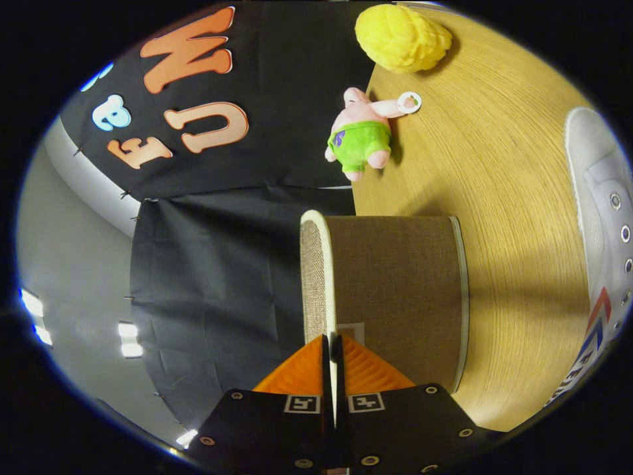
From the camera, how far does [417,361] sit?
17.1cm

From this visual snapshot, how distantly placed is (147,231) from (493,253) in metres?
1.598

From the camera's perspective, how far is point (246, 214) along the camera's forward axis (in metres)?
1.081

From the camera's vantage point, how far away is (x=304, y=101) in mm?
608

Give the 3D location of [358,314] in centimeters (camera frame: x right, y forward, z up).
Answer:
(3.5, 17.1, -7.5)

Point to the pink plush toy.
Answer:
[363, 135]

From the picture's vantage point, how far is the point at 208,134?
0.738 metres

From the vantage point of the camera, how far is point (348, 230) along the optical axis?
0.628ft

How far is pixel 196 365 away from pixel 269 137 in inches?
51.03

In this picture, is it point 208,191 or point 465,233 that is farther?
point 208,191

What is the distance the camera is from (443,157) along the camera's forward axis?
0.239 metres

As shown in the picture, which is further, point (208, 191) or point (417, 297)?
point (208, 191)

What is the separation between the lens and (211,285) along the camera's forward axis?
95.7 centimetres

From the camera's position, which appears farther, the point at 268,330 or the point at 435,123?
the point at 268,330

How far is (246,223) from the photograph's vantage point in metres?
1.065

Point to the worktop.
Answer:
(514, 198)

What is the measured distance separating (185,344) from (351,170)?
1.166 m

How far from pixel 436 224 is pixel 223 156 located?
98.4 centimetres

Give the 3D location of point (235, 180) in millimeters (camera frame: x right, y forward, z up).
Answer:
(-448, 1094, 360)
